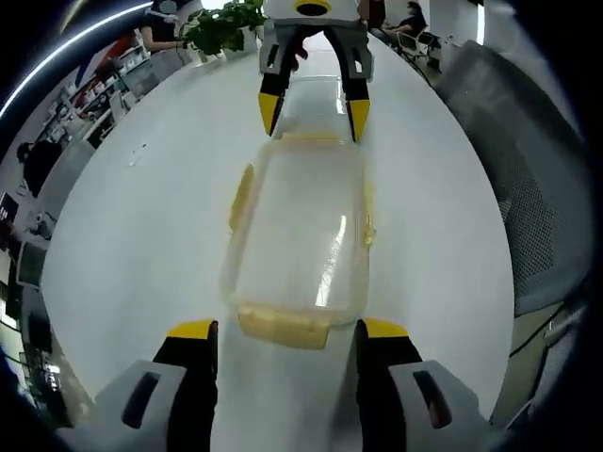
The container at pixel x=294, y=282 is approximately 0.12m in width.
